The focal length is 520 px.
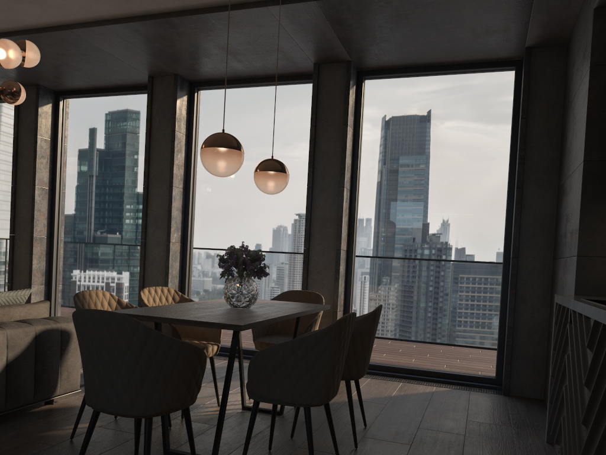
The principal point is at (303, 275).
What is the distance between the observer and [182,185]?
19.1ft

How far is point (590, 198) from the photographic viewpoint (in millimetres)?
3296

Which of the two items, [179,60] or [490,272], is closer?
[490,272]

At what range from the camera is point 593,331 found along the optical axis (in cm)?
220

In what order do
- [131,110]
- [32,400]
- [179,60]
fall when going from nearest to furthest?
[32,400] < [179,60] < [131,110]

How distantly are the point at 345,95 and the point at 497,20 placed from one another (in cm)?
149

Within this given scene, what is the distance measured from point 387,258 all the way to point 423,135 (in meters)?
1.23

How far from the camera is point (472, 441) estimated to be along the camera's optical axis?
3292mm

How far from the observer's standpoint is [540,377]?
177 inches

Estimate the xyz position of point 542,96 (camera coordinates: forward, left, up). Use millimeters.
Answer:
(4468, -2052, 1525)

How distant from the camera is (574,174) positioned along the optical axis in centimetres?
363

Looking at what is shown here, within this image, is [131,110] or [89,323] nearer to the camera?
[89,323]

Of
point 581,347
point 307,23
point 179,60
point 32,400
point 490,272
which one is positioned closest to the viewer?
point 581,347

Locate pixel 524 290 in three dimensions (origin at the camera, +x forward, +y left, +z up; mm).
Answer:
(4532, -1917, -131)

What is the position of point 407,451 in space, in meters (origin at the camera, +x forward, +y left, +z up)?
(3.05, -0.61, -1.03)

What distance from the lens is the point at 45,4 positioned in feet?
14.0

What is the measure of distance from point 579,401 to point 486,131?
319cm

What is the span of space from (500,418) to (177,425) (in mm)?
2311

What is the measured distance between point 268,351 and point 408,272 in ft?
9.71

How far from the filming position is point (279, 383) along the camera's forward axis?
2.47 meters

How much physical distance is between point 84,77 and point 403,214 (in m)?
3.89

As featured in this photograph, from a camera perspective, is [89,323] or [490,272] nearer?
[89,323]

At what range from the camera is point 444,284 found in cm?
501
